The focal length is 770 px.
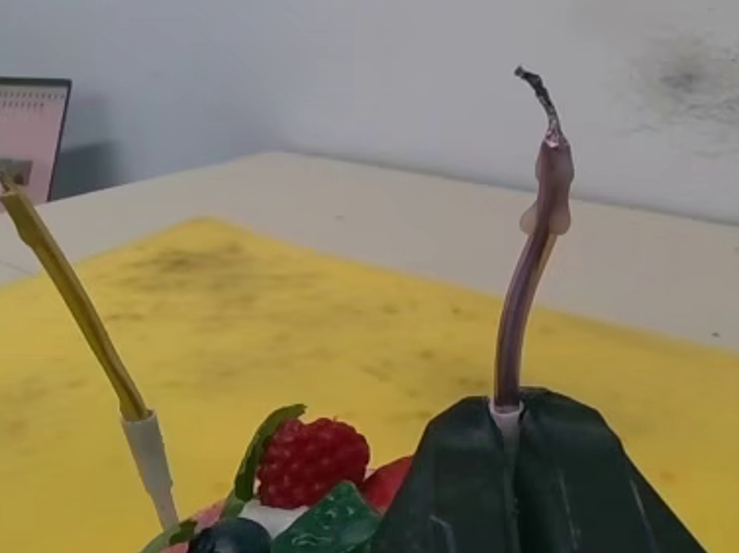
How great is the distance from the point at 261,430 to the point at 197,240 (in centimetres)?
42.1

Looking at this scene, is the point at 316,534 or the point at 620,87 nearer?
the point at 316,534

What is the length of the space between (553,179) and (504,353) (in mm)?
23

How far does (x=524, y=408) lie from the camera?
0.09m

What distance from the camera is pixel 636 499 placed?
0.07 meters

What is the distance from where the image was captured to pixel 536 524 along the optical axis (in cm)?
6.9

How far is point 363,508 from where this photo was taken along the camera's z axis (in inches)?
4.26

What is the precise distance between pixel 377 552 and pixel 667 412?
270 millimetres

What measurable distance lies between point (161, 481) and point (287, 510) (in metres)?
0.03

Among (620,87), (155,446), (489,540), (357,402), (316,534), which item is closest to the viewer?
(489,540)

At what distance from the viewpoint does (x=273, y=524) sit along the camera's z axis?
117 mm

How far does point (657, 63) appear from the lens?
0.57 meters

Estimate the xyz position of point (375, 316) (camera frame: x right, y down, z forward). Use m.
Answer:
(0.003, 0.022, 0.404)

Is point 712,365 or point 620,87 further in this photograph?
point 620,87

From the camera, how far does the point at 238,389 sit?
0.33 meters

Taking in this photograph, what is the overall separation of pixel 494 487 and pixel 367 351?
29.4cm

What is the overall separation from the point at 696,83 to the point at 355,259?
0.939ft

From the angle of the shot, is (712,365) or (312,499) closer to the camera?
(312,499)

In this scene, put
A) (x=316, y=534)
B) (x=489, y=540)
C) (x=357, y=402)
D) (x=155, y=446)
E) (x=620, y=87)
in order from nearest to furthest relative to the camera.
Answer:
(x=489, y=540) → (x=316, y=534) → (x=155, y=446) → (x=357, y=402) → (x=620, y=87)

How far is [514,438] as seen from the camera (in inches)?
3.29

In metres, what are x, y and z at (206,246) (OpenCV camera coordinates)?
(-0.107, -0.019, 0.522)

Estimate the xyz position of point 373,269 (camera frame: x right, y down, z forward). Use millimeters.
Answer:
(2, -3, 465)

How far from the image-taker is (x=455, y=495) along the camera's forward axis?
2.75 inches
